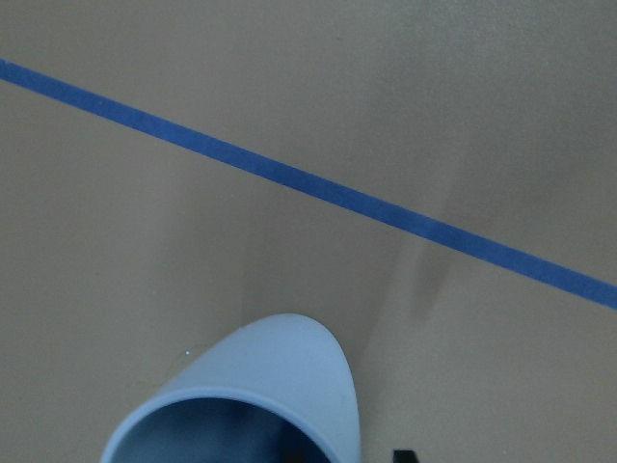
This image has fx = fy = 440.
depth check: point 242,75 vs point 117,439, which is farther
point 242,75
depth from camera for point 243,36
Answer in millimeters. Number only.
215
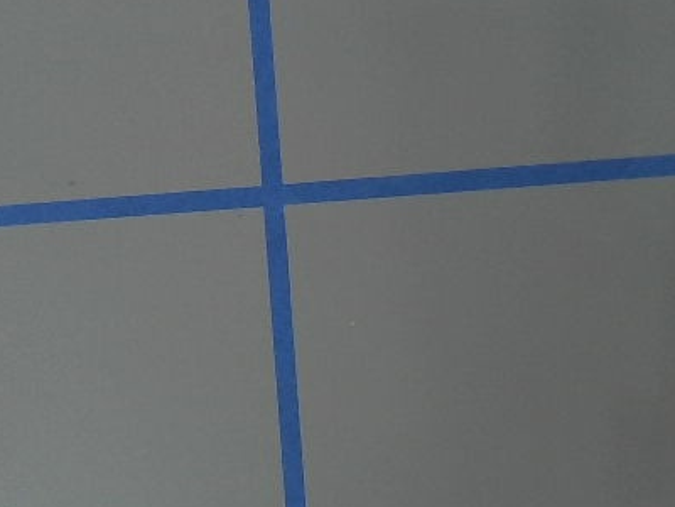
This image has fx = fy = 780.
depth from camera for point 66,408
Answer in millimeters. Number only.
373
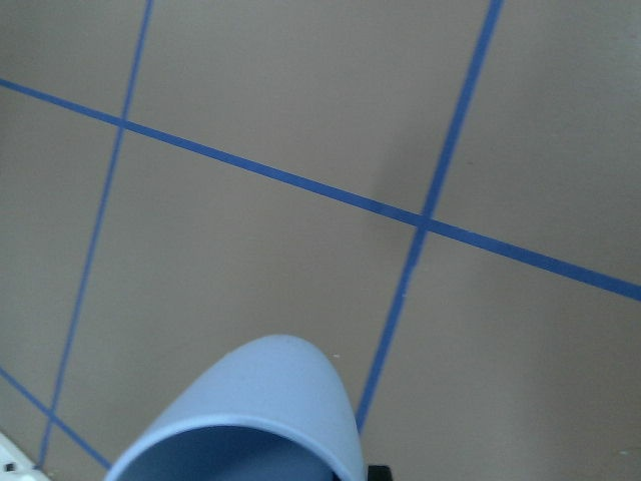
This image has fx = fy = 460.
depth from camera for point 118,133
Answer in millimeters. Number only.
556
